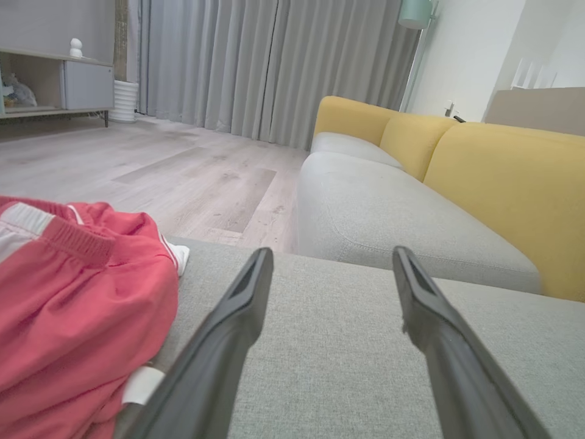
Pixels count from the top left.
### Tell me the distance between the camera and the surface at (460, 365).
0.06m

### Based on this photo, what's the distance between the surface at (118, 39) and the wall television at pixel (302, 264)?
I can't tell, because I don't see any wall television.

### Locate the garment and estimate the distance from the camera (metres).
(45, 304), 0.16m

